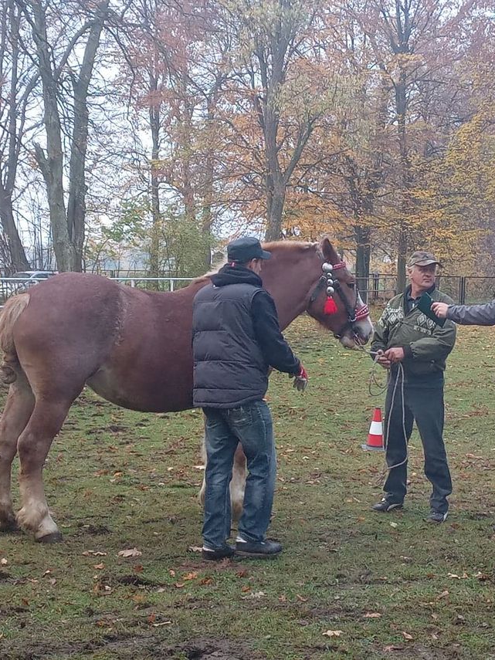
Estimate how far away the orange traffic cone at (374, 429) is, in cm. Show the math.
Opposite edges: (380, 408), (367, 450)
Physical size: about 37.2 cm
Size in pixels = sqrt((380 - 367)^2 + (450 - 408)^2) = 44 px
Focal length: about 810 px
Distance from the camera = focal length * physical size / size in pixels = 810 * 37.2 / 44 = 684.8 cm
